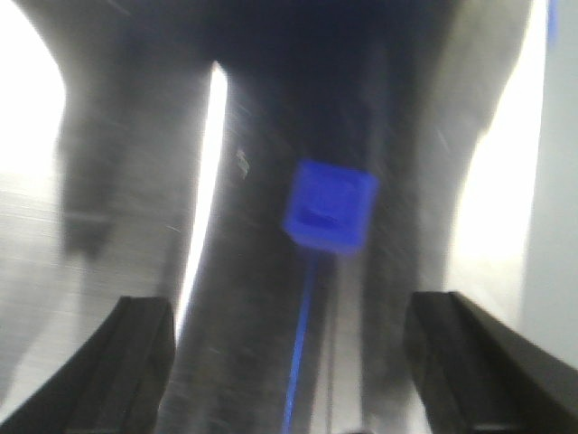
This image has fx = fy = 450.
* **point (x=242, y=57)-point (x=350, y=278) closer to camera:** point (x=350, y=278)
* **straight-line distance point (x=217, y=226) to point (x=350, y=278):** 105 millimetres
* **nearest to cam (point (x=217, y=226)|point (x=442, y=300)):** point (x=442, y=300)
